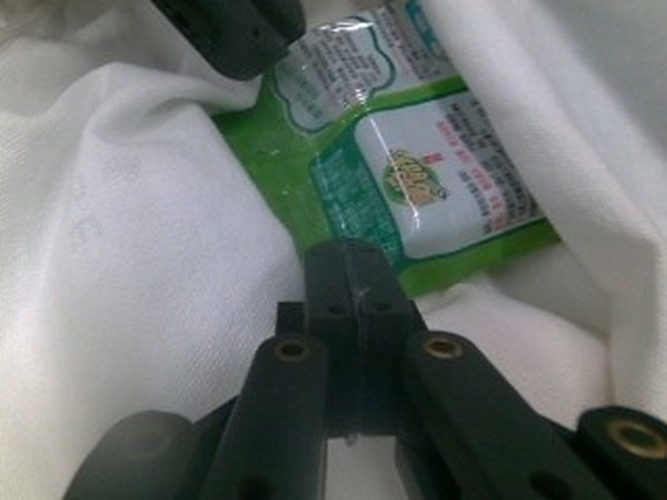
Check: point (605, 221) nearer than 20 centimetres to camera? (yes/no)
Yes.
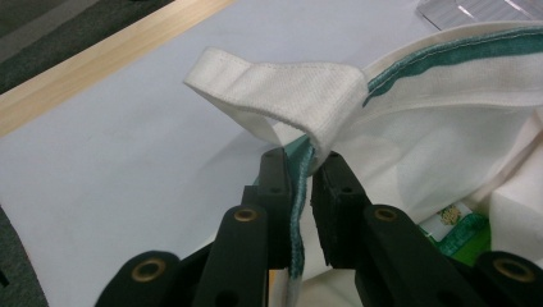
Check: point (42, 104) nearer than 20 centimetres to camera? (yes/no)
No.
